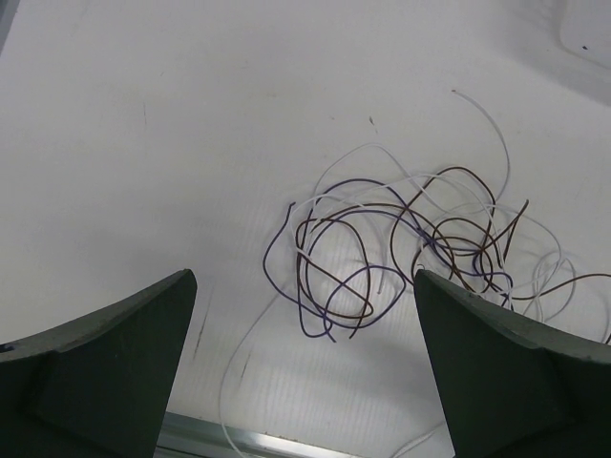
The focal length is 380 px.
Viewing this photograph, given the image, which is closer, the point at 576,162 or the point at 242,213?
the point at 242,213

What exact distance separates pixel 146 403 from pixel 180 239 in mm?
202

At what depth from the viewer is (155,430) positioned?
0.373 feet

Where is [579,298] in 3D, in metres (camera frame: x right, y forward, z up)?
(0.258, 0.323, -0.054)

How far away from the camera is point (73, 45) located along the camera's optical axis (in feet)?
0.986

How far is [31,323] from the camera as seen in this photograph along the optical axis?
28.9 cm

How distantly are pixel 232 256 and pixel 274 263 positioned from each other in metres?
0.034

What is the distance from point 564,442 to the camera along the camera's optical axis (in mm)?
64

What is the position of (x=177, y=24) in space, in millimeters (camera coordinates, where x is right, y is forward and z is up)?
(-95, 307, 177)

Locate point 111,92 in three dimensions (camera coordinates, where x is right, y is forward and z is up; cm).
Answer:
(-14.6, 30.0, 11.8)

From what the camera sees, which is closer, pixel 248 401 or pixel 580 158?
pixel 248 401

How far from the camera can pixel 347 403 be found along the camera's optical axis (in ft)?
1.001

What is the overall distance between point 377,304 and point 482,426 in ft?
0.719

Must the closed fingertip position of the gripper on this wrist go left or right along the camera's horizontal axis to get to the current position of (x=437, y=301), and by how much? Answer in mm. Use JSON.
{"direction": "right", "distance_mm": 50}

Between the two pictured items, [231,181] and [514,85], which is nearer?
[231,181]

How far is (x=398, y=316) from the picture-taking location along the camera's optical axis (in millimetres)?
310

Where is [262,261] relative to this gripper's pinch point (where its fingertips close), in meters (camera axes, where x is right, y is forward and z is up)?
(-0.024, 0.153, -0.002)

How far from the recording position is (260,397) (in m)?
0.300

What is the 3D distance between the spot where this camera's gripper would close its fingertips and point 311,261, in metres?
0.156

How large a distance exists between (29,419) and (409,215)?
292 mm

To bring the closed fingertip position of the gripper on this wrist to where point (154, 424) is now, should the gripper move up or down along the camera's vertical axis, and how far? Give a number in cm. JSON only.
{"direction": "down", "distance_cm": 3.9}

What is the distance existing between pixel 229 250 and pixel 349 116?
15.1 centimetres

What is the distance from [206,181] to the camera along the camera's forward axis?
0.989 feet

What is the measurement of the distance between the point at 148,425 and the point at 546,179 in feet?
1.187

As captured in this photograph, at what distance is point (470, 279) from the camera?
1.035 feet
